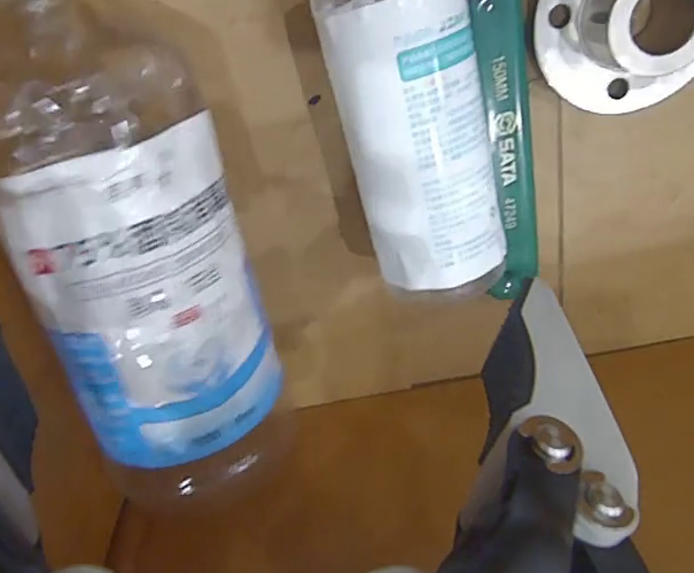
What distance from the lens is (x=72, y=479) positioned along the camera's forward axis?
0.19m

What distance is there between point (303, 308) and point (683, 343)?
0.503 ft

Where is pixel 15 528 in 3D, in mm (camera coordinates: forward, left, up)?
(76, 50, -37)

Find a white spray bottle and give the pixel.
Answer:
(402,102)

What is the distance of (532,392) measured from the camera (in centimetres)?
10.4

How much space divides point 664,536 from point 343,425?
110mm

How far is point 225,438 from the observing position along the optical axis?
0.561 ft

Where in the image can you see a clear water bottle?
(103, 187)

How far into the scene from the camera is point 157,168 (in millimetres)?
133

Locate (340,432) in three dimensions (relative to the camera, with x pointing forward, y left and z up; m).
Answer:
(0.229, 0.003, -0.059)

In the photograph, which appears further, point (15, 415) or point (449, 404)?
point (449, 404)

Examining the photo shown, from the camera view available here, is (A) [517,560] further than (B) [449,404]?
No

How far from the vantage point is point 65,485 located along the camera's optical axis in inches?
7.21

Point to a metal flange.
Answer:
[632,6]

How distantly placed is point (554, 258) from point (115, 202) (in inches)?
6.39

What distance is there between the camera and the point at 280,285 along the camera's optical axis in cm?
21.2

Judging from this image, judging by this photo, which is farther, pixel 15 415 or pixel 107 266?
pixel 107 266

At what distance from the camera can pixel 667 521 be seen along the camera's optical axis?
7.18 inches

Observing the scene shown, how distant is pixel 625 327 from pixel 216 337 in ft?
0.55

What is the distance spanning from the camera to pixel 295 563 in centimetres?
18.7
